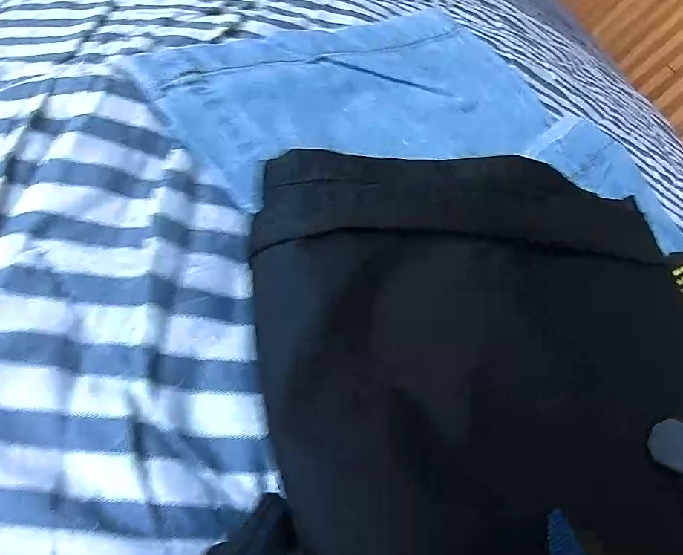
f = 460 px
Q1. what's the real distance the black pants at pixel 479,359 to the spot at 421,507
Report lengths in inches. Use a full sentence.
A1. The 3D distance between the black pants at pixel 479,359 and the spot at 421,507 comes to 2.1in.

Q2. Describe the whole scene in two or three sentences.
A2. A black piece of fabric, which looks like clothing, lies over a light-blue garment on a surface covered with blue and white striped cloth. A bit of brown floor shows in the top right corner. Small parts of other things, including a grey rounded piece and something with yellow marks, can be seen near the right edge.

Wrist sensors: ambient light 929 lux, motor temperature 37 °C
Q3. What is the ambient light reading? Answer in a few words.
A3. 929 lux

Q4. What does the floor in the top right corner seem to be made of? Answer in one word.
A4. Wood

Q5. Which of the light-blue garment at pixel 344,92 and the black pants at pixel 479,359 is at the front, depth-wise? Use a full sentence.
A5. Depth-wise, of the light-blue garment at pixel 344,92 and the black pants at pixel 479,359, the nearer is the black pants.

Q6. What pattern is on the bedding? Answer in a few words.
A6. Blue and white stripes

